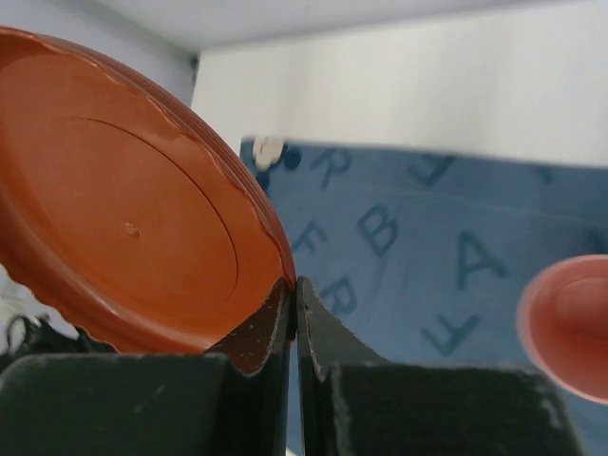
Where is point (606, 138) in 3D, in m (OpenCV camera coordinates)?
(0.266, -0.082, 0.323)

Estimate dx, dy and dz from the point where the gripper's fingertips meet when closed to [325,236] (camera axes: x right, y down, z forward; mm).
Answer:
(32, -14, 339)

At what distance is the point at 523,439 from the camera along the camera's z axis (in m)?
0.030

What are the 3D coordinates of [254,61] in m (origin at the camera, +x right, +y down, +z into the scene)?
(-0.082, -0.280, 0.610)

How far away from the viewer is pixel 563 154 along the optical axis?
0.341m

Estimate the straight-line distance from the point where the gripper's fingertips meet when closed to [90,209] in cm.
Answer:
9.9

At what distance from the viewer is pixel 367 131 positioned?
469mm

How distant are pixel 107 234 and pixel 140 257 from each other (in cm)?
1.8

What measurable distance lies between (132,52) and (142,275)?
642 millimetres

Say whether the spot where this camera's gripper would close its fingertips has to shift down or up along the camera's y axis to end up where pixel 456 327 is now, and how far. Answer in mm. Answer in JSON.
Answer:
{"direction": "down", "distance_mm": 78}

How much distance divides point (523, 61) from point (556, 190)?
5.38 inches

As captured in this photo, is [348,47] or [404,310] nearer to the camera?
[404,310]

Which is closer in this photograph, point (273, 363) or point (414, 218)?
point (273, 363)

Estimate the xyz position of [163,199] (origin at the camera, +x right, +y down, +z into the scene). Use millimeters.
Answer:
(-55, -12, 146)

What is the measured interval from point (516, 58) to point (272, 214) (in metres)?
0.373

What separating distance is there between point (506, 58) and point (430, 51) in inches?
3.35

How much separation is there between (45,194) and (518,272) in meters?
0.376

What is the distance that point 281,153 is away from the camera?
0.549 meters

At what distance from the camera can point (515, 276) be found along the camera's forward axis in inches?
13.90

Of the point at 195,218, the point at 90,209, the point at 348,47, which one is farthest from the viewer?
the point at 348,47

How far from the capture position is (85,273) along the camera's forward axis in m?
0.198

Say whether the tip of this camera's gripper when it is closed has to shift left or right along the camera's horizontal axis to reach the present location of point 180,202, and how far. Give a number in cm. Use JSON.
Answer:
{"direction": "left", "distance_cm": 4.4}

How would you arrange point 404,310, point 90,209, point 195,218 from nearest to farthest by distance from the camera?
point 195,218
point 90,209
point 404,310

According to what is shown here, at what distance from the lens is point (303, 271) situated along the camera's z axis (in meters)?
0.503

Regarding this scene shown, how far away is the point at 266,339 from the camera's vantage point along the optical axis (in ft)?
0.279

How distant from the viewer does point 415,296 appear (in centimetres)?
40.8

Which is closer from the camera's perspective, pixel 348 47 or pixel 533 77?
pixel 533 77
